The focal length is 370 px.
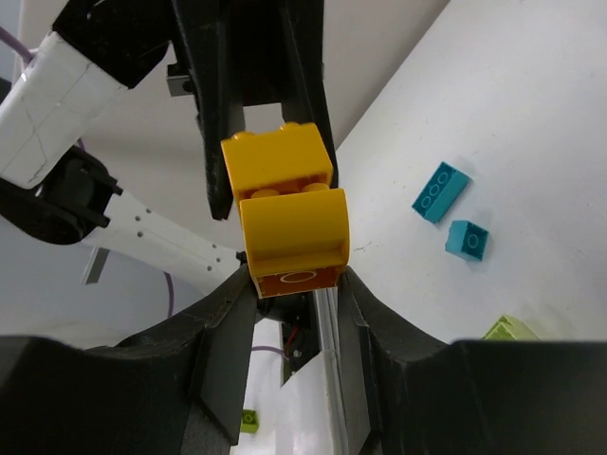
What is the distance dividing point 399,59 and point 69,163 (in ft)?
1.74

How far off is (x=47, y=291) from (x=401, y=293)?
6.608 feet

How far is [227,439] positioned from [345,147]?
2.136 ft

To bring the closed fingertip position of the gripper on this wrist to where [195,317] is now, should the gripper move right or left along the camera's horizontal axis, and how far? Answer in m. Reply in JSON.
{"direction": "left", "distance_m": 0.022}

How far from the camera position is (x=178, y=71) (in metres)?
0.18

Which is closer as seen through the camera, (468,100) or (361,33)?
(468,100)

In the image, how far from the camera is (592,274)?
10.59 inches

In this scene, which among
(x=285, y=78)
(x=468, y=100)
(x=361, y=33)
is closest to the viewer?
(x=285, y=78)

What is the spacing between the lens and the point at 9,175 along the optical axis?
33.2 centimetres

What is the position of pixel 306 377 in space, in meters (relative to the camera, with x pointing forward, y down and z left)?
(0.532, 0.219, 0.007)

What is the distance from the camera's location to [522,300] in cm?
30.7

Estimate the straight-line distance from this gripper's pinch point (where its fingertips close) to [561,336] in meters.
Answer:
0.23

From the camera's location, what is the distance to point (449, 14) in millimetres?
556

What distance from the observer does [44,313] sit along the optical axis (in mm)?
1850

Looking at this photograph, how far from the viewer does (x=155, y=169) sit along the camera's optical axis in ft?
2.41

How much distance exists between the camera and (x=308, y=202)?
0.362 feet

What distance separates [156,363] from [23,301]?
2.26m

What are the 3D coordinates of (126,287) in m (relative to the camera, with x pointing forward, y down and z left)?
(2.041, 0.347, 1.023)

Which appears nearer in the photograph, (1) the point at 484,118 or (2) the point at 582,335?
(2) the point at 582,335

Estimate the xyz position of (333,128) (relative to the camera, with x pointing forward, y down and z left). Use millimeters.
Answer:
(728, -188, -42)

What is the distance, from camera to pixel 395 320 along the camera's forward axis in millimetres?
89

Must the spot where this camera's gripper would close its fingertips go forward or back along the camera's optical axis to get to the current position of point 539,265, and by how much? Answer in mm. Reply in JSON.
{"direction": "forward", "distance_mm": 156}

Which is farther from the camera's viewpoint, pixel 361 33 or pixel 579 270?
pixel 361 33

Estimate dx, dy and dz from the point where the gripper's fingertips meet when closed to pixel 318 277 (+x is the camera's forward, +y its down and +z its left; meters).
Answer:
(-0.016, 0.000, -0.008)

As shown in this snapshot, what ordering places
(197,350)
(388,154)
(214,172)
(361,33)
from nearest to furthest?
(197,350) → (214,172) → (388,154) → (361,33)

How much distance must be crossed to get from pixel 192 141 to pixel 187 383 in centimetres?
69.6

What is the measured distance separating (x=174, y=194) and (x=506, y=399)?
0.81 metres
